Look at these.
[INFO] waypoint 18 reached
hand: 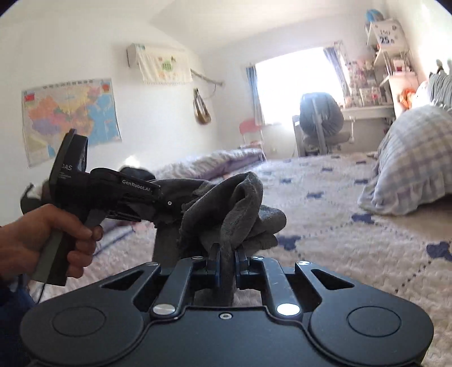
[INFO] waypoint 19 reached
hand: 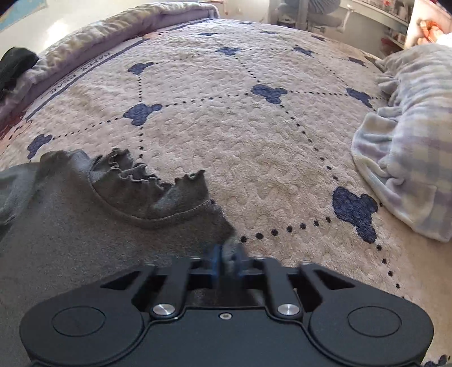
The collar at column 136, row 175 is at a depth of 19.5 centimeters.
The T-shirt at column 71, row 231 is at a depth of 16.6 centimeters.
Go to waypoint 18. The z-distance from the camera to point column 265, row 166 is 127.3 centimeters.
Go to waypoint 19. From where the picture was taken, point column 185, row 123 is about 26.5 centimeters away.
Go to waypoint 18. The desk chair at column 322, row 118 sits 150.5 centimeters from the camera.
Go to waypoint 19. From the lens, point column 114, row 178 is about 18.7 centimeters away.
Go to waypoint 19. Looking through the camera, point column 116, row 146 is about 24.3 centimeters away.
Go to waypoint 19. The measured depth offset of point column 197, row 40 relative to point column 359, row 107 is 18.4 centimeters.
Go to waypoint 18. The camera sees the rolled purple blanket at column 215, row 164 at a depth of 118.7 centimeters.
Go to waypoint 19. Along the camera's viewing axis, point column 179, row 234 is 16.9 centimeters out.
